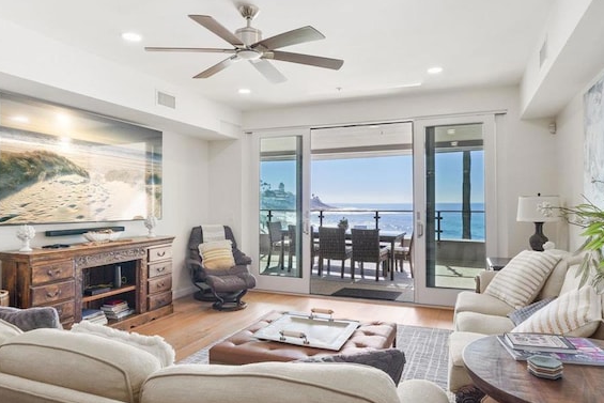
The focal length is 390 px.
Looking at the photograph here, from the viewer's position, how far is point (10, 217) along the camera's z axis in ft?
10.6

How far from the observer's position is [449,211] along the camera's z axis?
187 inches

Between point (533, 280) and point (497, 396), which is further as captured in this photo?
point (533, 280)

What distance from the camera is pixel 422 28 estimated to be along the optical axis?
302cm

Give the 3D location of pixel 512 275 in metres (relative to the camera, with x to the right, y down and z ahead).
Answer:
(1.64, 0.58, 3.01)

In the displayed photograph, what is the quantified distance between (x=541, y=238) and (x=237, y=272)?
3382mm

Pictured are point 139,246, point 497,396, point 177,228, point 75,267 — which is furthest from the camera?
point 177,228

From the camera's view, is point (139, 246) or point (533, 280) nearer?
point (533, 280)

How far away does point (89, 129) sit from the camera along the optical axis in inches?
154

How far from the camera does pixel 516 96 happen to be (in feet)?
14.5

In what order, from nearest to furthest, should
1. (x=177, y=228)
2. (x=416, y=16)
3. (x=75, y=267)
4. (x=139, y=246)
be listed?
(x=416, y=16)
(x=75, y=267)
(x=139, y=246)
(x=177, y=228)

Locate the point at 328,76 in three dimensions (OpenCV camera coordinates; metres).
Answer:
(0.28, -1.33, 4.13)

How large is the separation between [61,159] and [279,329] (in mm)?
2667

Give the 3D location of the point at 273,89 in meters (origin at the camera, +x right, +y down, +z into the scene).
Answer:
(-0.35, -1.34, 4.63)

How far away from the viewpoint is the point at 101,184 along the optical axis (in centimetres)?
405

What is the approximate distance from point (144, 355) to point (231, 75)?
3.60 meters

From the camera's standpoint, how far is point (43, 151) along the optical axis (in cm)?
347

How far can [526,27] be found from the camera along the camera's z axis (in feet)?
9.80

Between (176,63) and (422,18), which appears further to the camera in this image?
(176,63)

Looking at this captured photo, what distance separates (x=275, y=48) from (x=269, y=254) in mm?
3631

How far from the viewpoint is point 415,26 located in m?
2.98

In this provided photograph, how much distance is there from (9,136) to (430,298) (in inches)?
184

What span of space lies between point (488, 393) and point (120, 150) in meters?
4.16
